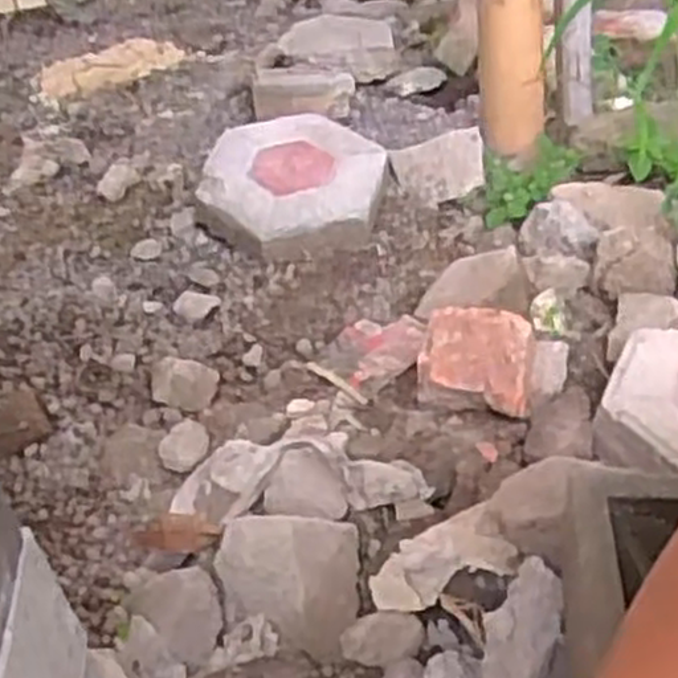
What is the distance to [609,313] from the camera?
3.198 feet

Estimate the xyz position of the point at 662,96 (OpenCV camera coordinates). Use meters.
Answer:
(0.408, -0.307, 1.268)

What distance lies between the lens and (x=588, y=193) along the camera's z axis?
3.460 feet

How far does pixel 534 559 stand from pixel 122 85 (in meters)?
0.986

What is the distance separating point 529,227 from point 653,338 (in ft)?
0.673

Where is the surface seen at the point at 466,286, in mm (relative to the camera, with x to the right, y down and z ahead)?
(120, -50, 948)

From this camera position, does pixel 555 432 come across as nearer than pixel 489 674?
No

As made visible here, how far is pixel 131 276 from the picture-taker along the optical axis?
1.070 meters

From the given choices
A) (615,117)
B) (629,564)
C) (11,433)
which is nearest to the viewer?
(629,564)

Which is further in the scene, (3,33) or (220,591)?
(3,33)

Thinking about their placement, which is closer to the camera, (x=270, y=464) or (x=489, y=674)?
(x=489, y=674)

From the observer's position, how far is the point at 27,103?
1.409 metres

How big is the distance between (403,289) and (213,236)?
8.82 inches

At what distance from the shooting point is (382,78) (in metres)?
1.380

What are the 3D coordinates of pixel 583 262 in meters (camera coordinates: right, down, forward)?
(0.239, -0.075, 0.993)

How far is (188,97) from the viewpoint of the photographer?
1371 millimetres

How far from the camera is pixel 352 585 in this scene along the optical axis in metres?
0.759

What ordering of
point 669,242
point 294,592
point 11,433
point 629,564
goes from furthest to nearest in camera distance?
point 669,242
point 11,433
point 294,592
point 629,564

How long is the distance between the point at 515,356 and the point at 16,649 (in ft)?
1.642

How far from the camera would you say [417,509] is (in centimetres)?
81.1

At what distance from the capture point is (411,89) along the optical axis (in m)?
1.374

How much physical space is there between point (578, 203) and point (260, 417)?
40.5cm

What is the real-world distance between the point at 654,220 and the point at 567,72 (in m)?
0.287
